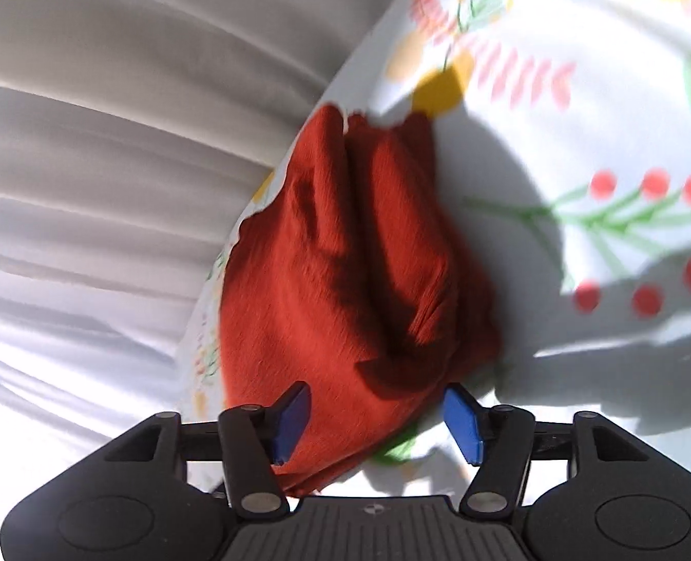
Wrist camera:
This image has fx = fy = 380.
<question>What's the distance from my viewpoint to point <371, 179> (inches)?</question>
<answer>8 inches</answer>
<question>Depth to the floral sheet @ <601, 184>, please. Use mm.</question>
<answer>114 millimetres</answer>
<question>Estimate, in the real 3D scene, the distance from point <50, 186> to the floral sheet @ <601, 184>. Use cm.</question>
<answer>65 centimetres</answer>
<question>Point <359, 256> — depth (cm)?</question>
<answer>19 centimetres</answer>
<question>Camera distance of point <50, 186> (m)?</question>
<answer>0.44 metres</answer>
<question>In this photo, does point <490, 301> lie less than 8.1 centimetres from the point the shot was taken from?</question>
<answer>Nope</answer>
